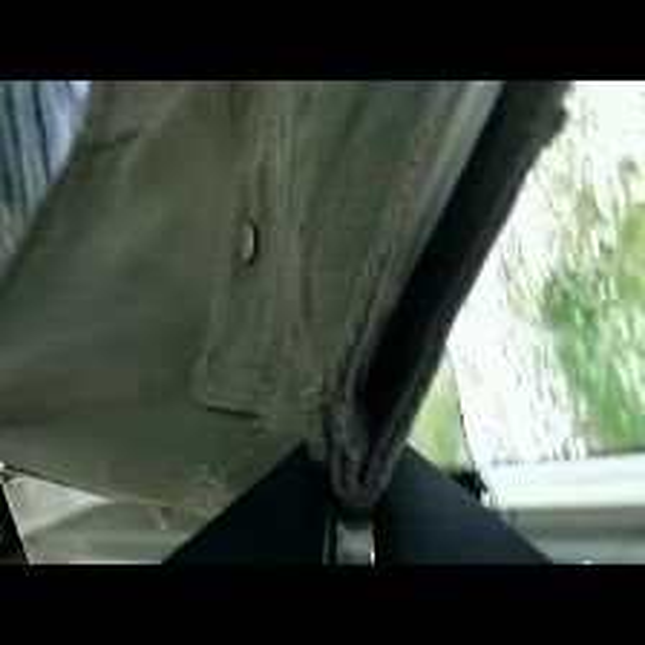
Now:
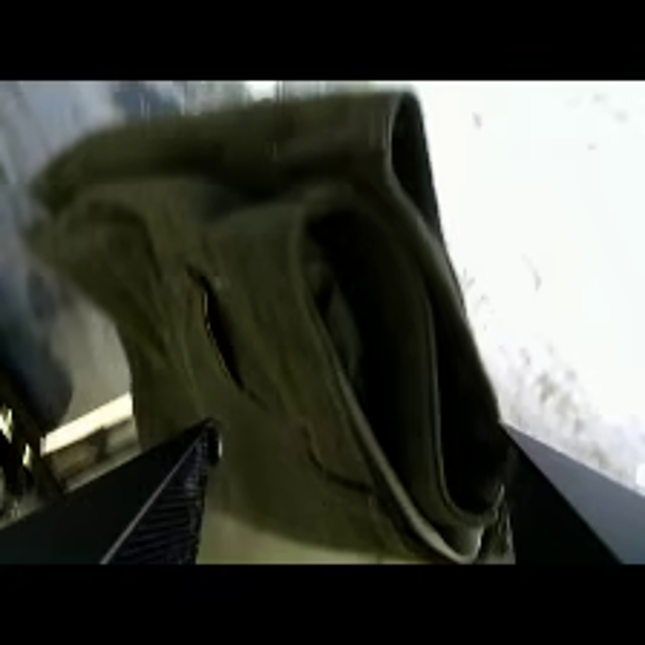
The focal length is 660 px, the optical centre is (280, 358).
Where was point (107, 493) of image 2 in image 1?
on the gripper
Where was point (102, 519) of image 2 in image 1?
on the gripper
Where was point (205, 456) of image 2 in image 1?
on the gripper
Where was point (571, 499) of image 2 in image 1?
on the gripper
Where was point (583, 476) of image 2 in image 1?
on the gripper
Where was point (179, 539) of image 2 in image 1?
on the gripper
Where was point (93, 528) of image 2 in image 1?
on the gripper
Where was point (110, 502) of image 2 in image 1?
on the gripper
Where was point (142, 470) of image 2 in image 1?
on the gripper
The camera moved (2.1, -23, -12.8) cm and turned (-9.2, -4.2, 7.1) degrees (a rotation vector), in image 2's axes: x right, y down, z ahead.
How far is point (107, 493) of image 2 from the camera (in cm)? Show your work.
In image 1: it moves with the camera, so can't triangulate
Depth by eye ~ 12.2 cm
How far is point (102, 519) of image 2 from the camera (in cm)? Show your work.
In image 1: it moves with the camera, so can't triangulate
Depth by eye ~ 11.1 cm
